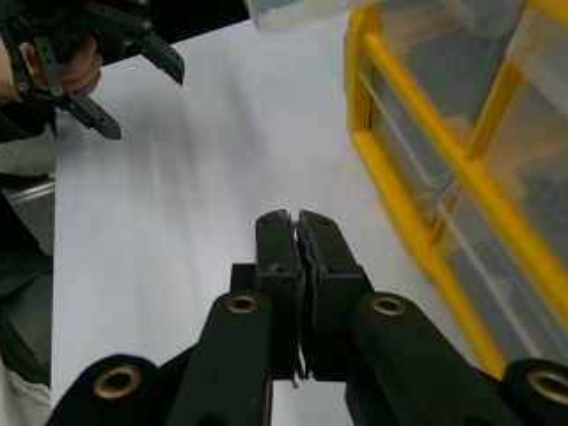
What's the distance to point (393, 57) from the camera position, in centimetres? 25 cm.
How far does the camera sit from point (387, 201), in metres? 0.31 m.
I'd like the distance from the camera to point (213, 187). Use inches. 14 in.
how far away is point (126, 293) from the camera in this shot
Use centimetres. 32 cm.
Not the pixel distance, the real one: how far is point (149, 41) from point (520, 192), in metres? 0.27 m.
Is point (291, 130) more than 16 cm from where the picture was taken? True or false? True.
